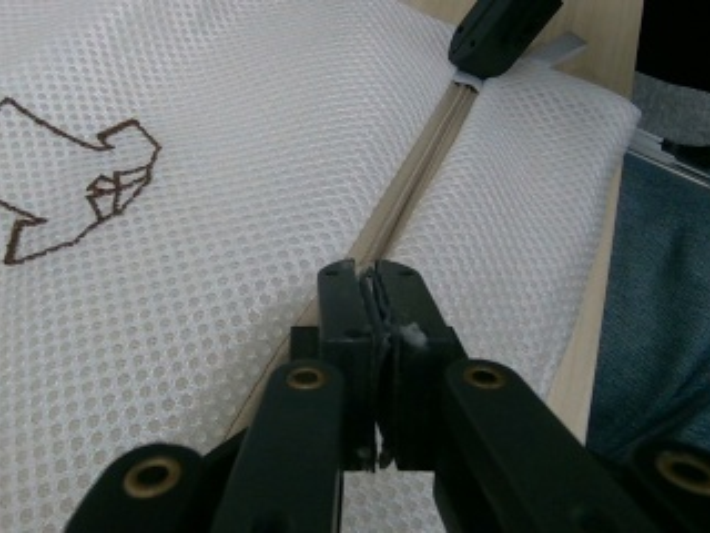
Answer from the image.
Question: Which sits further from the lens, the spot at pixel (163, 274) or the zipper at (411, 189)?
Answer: The zipper at (411, 189).

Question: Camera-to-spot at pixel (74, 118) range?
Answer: 6.2 inches.

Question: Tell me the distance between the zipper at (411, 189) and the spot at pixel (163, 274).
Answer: 3.6 inches.

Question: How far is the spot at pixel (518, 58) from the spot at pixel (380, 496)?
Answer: 7.6 inches.

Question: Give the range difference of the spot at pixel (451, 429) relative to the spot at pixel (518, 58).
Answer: -6.0 inches.

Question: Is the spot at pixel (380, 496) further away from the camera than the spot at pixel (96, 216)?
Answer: No.

